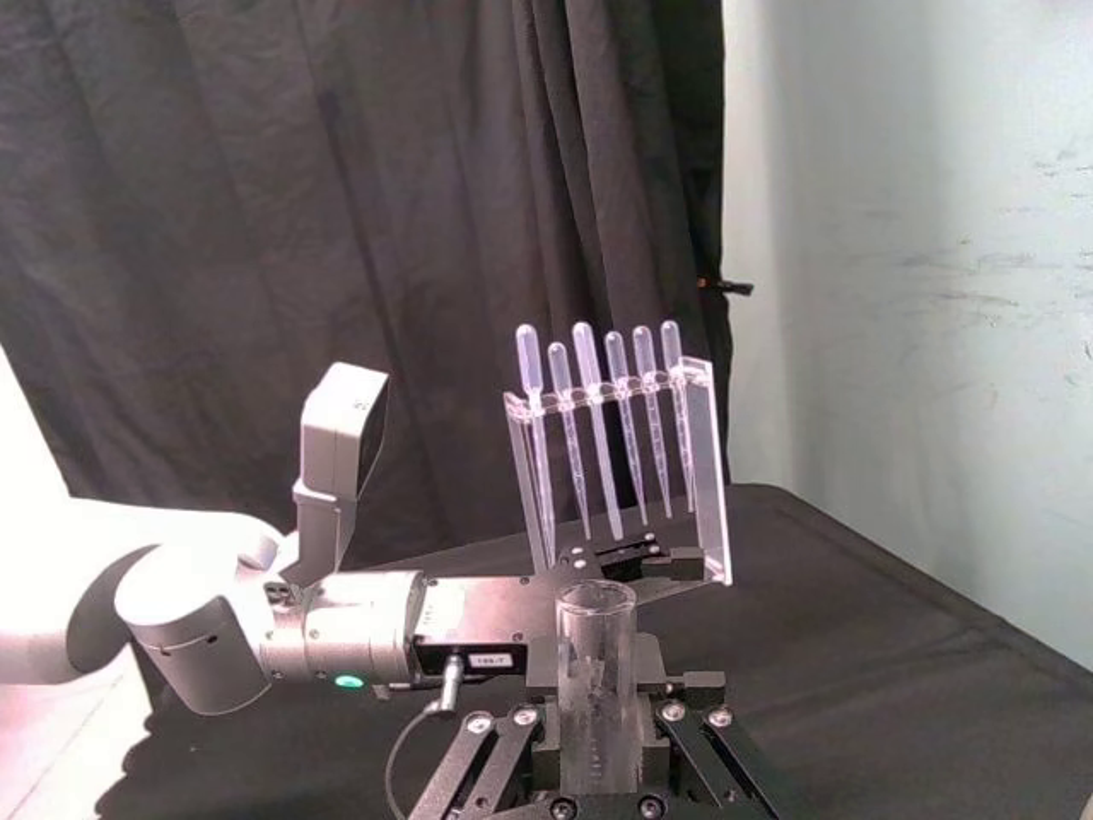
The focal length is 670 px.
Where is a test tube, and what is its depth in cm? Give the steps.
Location: (600, 658)
Opposite edges: (557, 688), (636, 686)
Apparent size = √((636 − 557)² + (688 − 686)²) = 79 px
Actual size ≈ 1.7 cm
Distance from the camera = focal length × actual size ÷ apparent size = 670 × 1.7 ÷ 79 = 14.4 cm
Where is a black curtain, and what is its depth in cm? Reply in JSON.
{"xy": [258, 258], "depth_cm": 113.3}
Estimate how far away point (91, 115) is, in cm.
107.1
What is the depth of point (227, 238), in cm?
112.4
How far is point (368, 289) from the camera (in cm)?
114.7
